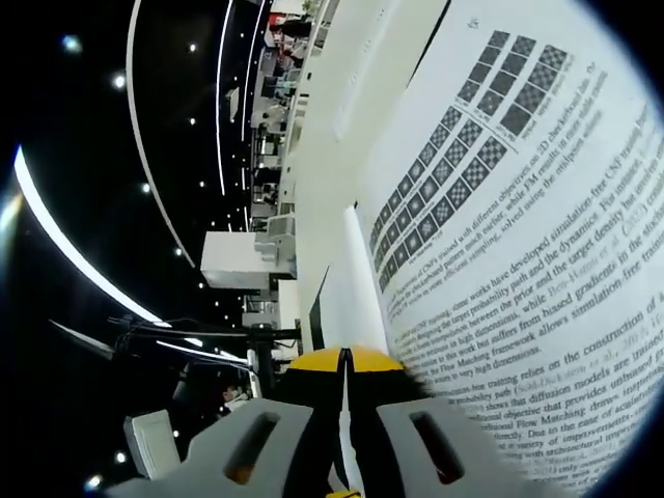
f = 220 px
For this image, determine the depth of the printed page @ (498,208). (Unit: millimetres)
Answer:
48 mm
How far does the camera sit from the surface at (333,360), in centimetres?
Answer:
9.2 cm
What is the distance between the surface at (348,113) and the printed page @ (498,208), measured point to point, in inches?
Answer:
8.7 in
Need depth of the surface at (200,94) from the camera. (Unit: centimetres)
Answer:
268.3 cm
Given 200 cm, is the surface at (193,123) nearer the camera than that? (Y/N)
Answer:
N
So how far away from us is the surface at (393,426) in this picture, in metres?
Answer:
0.046 m
